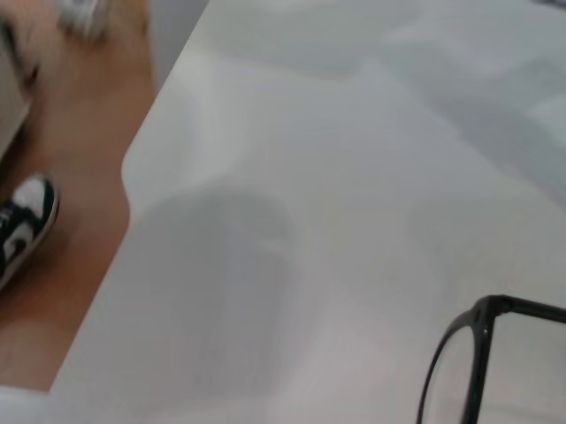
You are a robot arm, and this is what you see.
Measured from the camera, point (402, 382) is 31 centimetres away.
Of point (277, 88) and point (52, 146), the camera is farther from point (52, 146).
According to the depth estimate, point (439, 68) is 48 centimetres from the camera.
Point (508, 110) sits 46 centimetres from the camera.
